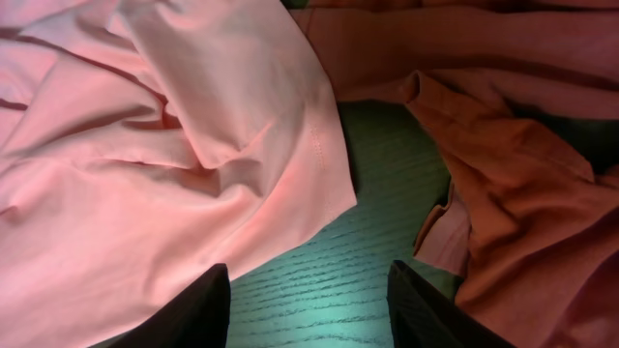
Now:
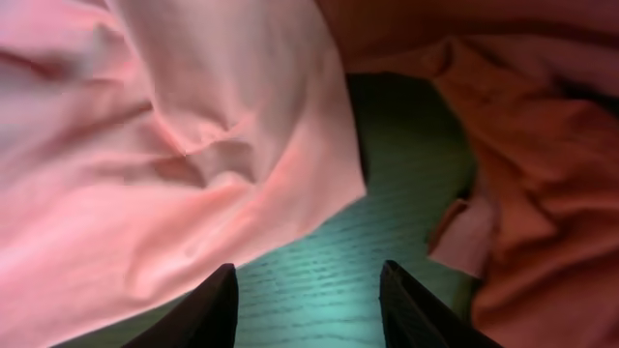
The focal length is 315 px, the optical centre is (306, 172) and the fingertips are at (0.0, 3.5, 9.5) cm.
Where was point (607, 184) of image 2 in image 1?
[554, 186]
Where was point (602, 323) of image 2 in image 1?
[560, 306]
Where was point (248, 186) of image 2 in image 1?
[255, 198]
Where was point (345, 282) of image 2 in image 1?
[343, 285]
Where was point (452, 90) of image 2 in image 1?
[422, 113]
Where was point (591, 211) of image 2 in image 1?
[544, 210]
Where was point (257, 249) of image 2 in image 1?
[264, 255]
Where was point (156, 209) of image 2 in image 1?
[174, 221]
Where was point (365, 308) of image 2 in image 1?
[362, 309]
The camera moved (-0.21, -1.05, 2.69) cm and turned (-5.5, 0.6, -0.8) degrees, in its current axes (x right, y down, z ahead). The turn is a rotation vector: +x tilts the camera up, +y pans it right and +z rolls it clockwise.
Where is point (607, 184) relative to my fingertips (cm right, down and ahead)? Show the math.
Match in image 1: (554, 186)
Lens distortion: small
Without the rotation = (554, 186) rotated by (5.5, -0.6, 0.8) degrees = (549, 159)
Disparity in x = 549 - 607 = -58 px
Pixels from centre = 549 - 306 = 243 px
Depth = (focal length · move right - pixels from centre · move ahead) / disparity = (315 · (-0.21) - 243 · 2.69) / (-58) = (-66.15 - 653.67) / (-58) = -719.82 / (-58) = 12.4 cm
Right of the camera ≈ 12.0 cm
Down from the camera ≈ 0.5 cm
From the fingertips = (right, down, depth) - fingertips = (12.0, 0.5, 12.4) - (0.0, 3.5, 9.5) = (12.0, -3.0, 2.9) cm
Between the fingers? no
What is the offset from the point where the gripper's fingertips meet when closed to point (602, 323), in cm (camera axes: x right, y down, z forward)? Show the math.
Match in image 1: (560, 306)
Lens distortion: small
Without the rotation = (560, 306) rotated by (5.5, -0.6, 0.8) degrees = (544, 274)
Disparity in x = 544 - 602 = -58 px
Pixels from centre = 544 - 306 = 238 px
Depth = (focal length · move right - pixels from centre · move ahead) / disparity = (315 · (-0.21) - 238 · 2.69) / (-58) = (-66.15 - 640.22) / (-58) = -706.37 / (-58) = 12.2 cm
Right of the camera = (x - centre x) · depth / focal length = (602 - 306) · 12.2 / 315 = 11.5 cm
Down from the camera = (y - centre y) · depth / focal length = (323 - 172) · 12.2 / 315 = 5.8 cm
From the fingertips = (right, down, depth) - fingertips = (11.5, 5.8, 12.2) - (0.0, 3.5, 9.5) = (11.5, 2.3, 2.7) cm
Between the fingers? no
